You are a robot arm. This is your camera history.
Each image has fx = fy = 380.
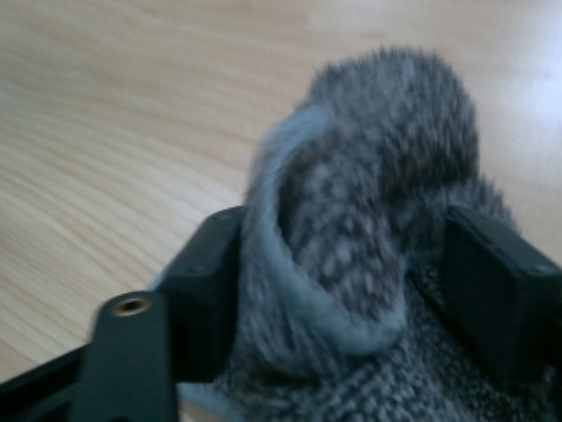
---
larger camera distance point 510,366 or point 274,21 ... Point 274,21
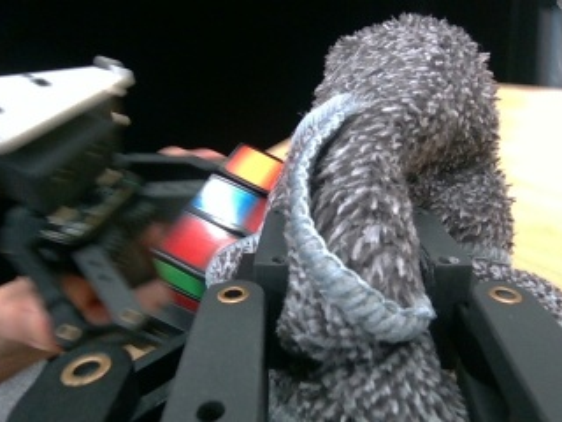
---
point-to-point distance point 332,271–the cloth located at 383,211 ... 1.5 centimeters
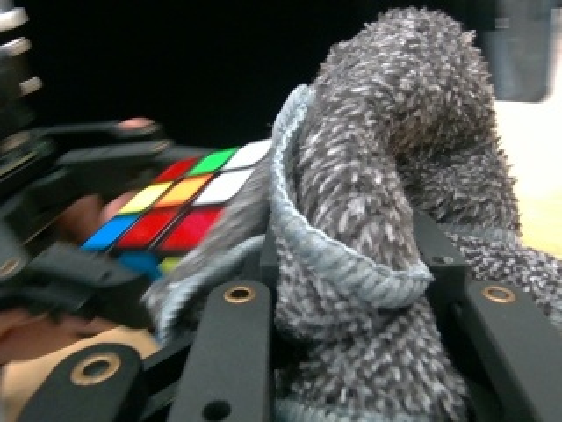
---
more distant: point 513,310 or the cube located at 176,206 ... The cube located at 176,206
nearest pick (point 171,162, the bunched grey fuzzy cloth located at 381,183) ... The bunched grey fuzzy cloth located at 381,183
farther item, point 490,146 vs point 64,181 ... Point 64,181
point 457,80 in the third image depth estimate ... 8.9 centimeters
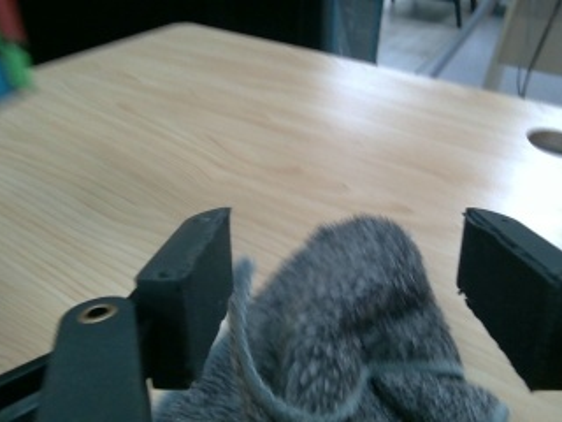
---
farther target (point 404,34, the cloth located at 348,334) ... Point 404,34
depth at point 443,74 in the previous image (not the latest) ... 8.7 centimeters
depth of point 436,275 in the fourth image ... 21.7 centimeters
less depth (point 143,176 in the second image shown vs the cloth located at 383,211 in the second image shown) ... The cloth located at 383,211 in the second image shown
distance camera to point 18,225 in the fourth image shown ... 26.6 centimeters
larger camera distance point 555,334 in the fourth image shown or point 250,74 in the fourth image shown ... Point 250,74 in the fourth image shown
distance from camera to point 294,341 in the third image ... 6.7 centimeters
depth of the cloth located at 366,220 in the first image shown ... 8.3 centimeters
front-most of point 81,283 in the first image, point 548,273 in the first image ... Point 548,273 in the first image
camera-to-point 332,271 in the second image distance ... 6.7 centimeters
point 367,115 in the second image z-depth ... 8.3 centimeters
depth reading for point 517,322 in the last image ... 7.2 centimeters
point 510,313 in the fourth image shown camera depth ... 7.5 centimeters
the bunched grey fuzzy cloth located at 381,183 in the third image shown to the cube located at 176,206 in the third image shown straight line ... 8.3 centimeters
